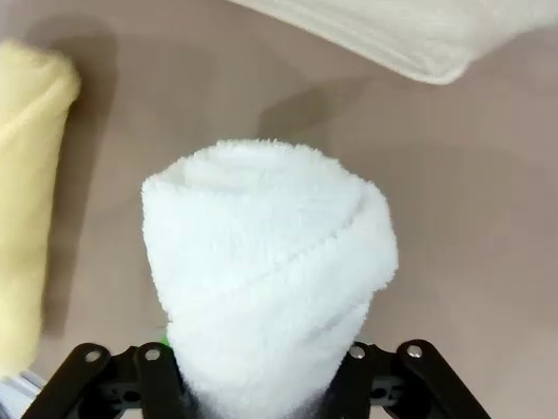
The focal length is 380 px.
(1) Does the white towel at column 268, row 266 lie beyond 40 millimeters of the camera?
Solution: Yes
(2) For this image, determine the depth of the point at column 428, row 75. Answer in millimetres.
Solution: Approx. 161 millimeters
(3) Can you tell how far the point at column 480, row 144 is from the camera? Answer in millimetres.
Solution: Approx. 173 millimeters
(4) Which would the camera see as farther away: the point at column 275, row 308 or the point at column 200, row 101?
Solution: The point at column 200, row 101
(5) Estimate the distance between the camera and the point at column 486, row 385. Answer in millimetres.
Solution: Approx. 208 millimeters
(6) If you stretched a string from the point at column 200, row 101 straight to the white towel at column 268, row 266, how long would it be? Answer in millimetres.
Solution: Approx. 128 millimeters
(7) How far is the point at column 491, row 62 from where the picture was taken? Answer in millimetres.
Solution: Approx. 161 millimeters
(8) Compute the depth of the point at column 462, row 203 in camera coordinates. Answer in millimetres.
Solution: Approx. 182 millimeters
